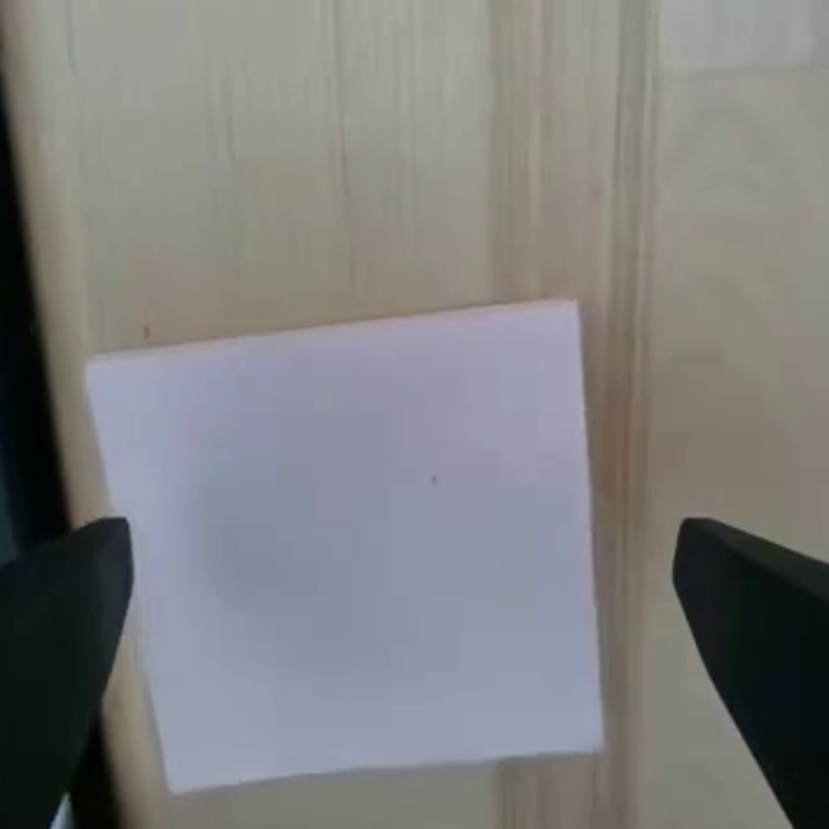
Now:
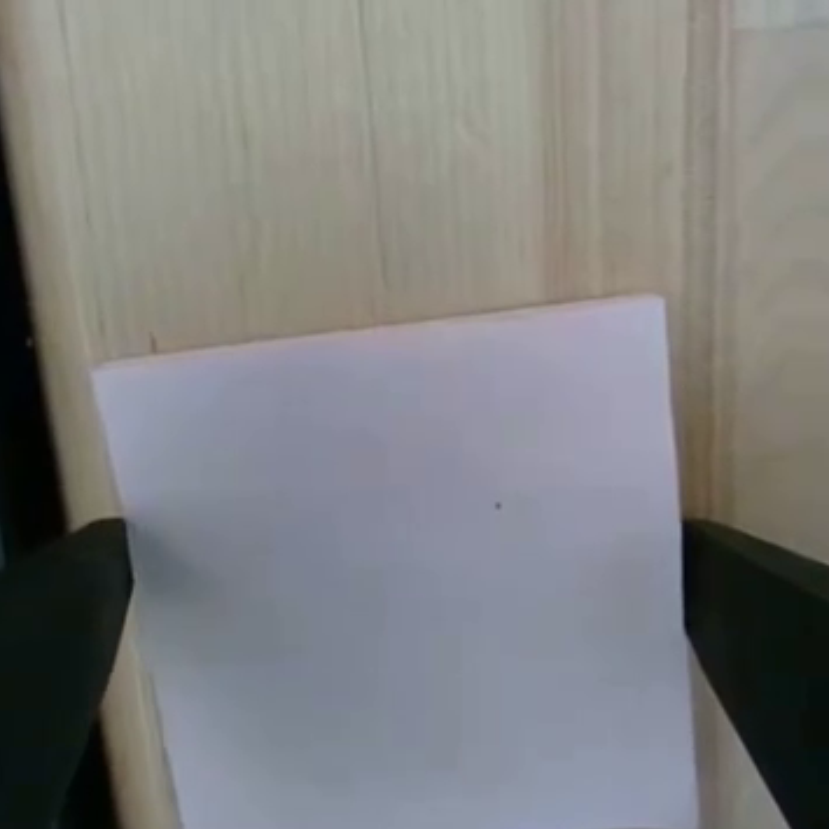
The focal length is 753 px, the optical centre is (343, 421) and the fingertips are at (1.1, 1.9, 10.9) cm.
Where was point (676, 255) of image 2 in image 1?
[604, 263]
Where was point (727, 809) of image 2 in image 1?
[633, 734]
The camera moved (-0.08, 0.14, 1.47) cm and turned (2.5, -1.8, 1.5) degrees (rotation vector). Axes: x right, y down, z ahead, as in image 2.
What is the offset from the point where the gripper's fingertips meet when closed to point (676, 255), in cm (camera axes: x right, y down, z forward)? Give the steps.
Match in image 1: (604, 263)
Lens distortion: small
With the camera's turn undone = (604, 263) rotated by (-2.5, 1.8, -1.5) degrees = (625, 288)
Parallax in x = 625 − 676 = -51 px
Pixels from centre = 625 − 343 = 282 px
Depth = (focal length × move right − pixels from centre × move ahead) ÷ parallax = (753 × (-0.08) − 282 × 1.47) ÷ (-51) = (-60.24 − 414.54) ÷ (-51) = -474.78 ÷ (-51) = 9.3 cm
Right of the camera = (x − centre x) × depth ÷ focal length = (676 − 343) × 9.3 ÷ 753 = 4.1 cm
Down from the camera = (y − centre y) × depth ÷ focal length = (255 − 421) × 9.3 ÷ 753 = -2.1 cm
From the fingertips = (right, down, depth) − fingertips = (4.1, -2.1, 9.3) − (1.1, 1.9, 10.9) = (3.0, -4.0, -1.6) cm
If I closed now, would that point be between the fingertips? no
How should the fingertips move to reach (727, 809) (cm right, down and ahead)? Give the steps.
Match in image 1: (633, 734)
Lens distortion: small
With the camera's turn undone = (633, 734) rotated by (-2.5, 1.8, -1.5) degrees = (675, 769)
Parallax in x = 675 − 727 = -52 px
Pixels from centre = 675 − 343 = 332 px
Depth = (focal length × move right − pixels from centre × move ahead) ÷ parallax = (753 × (-0.08) − 332 × 1.47) ÷ (-52) = (-60.24 − 488.04) ÷ (-52) = -548.28 ÷ (-52) = 10.5 cm
Right of the camera = (x − centre x) × depth ÷ focal length = (727 − 343) × 10.5 ÷ 753 = 5.4 cm
Down from the camera = (y − centre y) × depth ÷ focal length = (809 − 421) × 10.5 ÷ 753 = 5.4 cm
From the fingertips = (right, down, depth) − fingertips = (5.4, 5.4, 10.5) − (1.1, 1.9, 10.9) = (4.3, 3.5, -0.4) cm
If I closed now, would that point be between the fingertips? no
